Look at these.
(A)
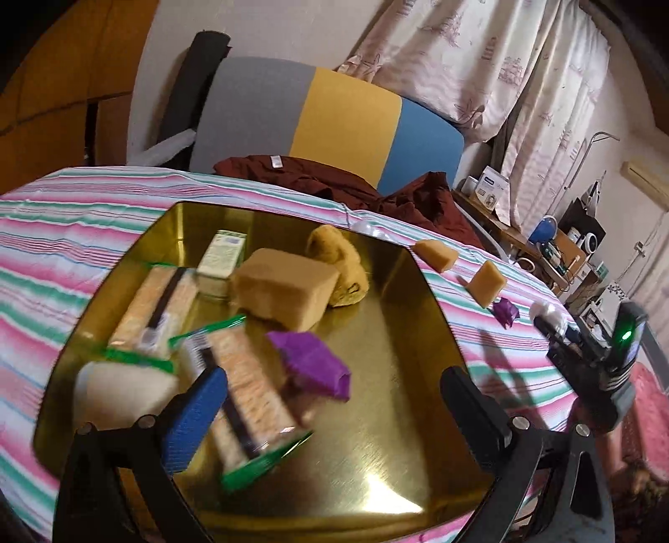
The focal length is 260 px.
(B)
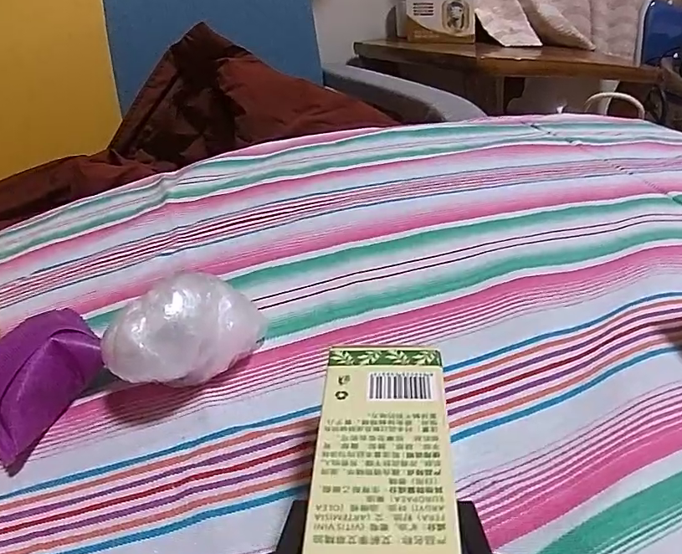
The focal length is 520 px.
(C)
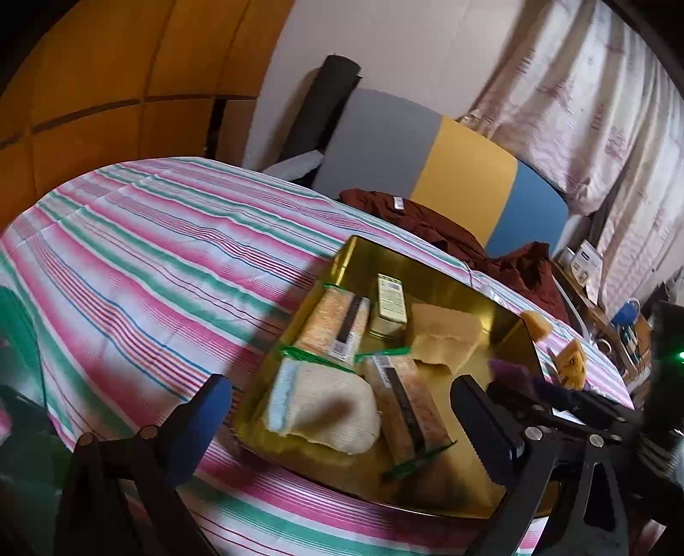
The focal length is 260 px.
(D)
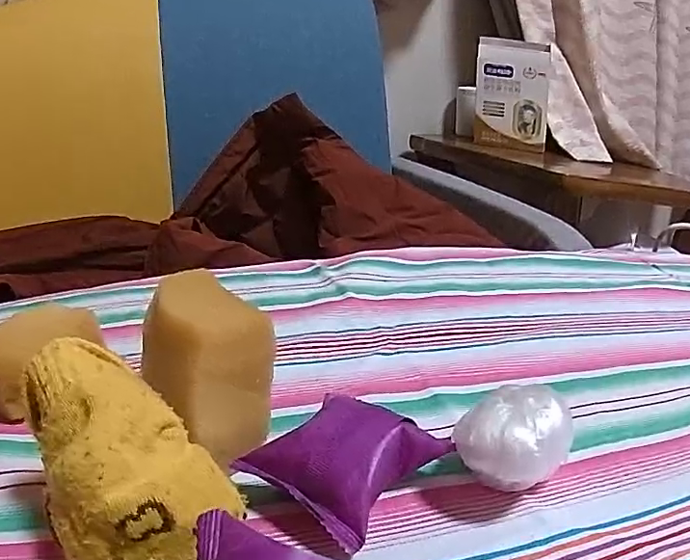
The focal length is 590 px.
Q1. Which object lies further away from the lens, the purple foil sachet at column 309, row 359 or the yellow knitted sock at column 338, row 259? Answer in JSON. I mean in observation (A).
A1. {"value": "yellow knitted sock"}

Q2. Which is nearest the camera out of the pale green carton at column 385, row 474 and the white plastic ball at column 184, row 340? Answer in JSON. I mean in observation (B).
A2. {"value": "pale green carton"}

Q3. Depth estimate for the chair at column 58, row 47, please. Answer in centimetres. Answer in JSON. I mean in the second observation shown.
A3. {"value_cm": 75.4}

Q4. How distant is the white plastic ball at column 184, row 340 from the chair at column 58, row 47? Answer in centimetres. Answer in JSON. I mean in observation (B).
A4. {"value_cm": 87.5}

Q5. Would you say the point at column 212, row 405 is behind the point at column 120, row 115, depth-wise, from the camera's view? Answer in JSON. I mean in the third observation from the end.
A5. {"value": false}

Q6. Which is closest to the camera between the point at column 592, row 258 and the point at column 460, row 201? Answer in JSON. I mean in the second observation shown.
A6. {"value": "point at column 592, row 258"}

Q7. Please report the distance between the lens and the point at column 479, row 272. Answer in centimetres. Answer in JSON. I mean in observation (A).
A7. {"value_cm": 39.7}

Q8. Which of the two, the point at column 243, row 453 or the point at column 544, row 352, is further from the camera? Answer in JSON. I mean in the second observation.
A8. {"value": "point at column 544, row 352"}

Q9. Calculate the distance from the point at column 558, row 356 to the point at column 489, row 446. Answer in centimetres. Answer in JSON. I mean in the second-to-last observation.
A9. {"value_cm": 48.5}

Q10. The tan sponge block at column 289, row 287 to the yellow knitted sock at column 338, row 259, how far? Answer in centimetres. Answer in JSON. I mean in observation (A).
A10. {"value_cm": 6.3}

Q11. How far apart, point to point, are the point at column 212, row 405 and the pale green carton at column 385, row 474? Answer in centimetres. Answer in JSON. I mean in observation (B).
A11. {"value_cm": 8.7}

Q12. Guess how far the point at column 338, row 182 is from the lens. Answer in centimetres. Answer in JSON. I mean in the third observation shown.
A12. {"value_cm": 96.9}

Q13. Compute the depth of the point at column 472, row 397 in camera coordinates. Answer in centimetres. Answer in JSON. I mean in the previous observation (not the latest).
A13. {"value_cm": 8.8}

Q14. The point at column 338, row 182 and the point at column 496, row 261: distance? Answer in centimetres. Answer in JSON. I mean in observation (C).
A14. {"value_cm": 68.3}

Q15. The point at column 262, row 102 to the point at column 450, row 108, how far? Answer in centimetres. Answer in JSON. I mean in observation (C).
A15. {"value_cm": 94.6}

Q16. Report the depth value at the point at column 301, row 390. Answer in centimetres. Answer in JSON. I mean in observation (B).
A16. {"value_cm": 17.1}

